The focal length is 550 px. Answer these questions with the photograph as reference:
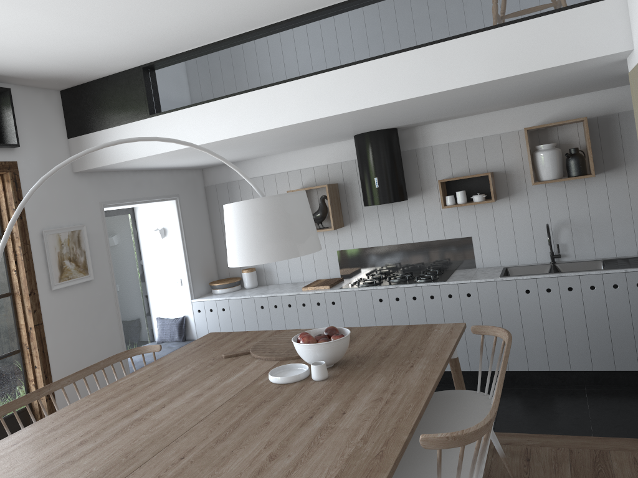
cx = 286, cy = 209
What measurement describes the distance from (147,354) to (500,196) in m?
3.70

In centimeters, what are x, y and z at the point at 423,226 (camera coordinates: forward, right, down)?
(529, 131, 17)

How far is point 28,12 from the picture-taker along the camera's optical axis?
2912 mm

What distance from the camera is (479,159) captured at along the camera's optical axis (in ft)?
16.5

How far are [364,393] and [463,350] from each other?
2.53m

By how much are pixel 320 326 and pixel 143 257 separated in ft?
7.12

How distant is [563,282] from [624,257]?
72 centimetres

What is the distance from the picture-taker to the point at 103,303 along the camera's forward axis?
4.74 metres

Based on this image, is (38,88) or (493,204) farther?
(493,204)

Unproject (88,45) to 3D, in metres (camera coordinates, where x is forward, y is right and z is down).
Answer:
(3.58, -1.30, -1.07)

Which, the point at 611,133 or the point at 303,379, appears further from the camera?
the point at 611,133

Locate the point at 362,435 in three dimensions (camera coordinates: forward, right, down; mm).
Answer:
(2031, 282, 837)

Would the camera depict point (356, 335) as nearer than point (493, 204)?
Yes

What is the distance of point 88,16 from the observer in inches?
122

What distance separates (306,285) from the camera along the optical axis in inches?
222

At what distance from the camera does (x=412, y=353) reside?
2.91m

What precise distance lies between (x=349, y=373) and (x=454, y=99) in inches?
80.2

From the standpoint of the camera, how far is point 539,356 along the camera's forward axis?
442 centimetres

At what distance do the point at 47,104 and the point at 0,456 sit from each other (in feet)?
9.63

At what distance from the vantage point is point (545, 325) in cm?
438

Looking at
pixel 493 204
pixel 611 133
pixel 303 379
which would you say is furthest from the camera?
pixel 493 204

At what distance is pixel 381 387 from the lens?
249cm

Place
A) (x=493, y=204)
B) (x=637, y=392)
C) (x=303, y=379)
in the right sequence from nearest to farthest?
1. (x=303, y=379)
2. (x=637, y=392)
3. (x=493, y=204)
